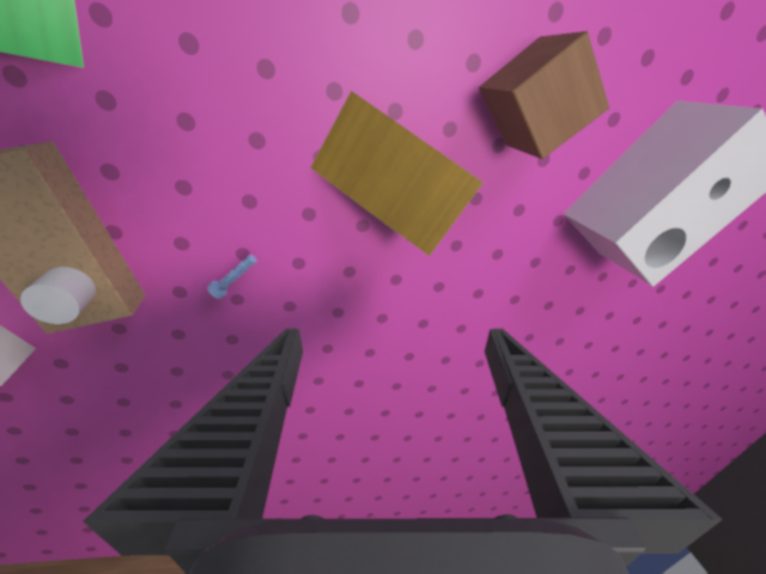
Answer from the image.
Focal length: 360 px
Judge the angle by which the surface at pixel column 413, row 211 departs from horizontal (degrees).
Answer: 35°.
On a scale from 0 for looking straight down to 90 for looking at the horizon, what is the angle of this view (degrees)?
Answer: 34°.
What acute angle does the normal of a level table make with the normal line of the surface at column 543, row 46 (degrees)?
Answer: 90°.
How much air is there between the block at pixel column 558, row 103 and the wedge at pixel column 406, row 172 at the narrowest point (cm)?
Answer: 3 centimetres.
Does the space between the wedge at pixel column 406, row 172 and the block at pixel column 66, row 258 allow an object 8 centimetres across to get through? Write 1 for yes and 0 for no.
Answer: 1
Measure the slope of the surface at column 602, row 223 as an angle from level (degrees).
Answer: 90°.
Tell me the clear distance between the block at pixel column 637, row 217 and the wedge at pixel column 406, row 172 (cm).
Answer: 10 centimetres.
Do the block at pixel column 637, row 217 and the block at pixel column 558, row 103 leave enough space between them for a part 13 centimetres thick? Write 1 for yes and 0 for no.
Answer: 0
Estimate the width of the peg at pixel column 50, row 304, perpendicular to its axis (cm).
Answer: 2 centimetres.
